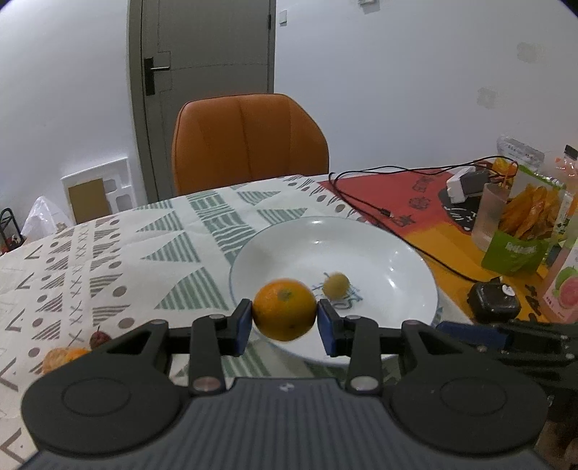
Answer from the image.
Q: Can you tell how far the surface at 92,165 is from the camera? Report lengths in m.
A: ~1.241 meters.
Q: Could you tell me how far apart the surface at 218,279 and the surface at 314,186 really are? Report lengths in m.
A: ~0.260 meters.
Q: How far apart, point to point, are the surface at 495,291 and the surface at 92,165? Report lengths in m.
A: ~1.792 meters.
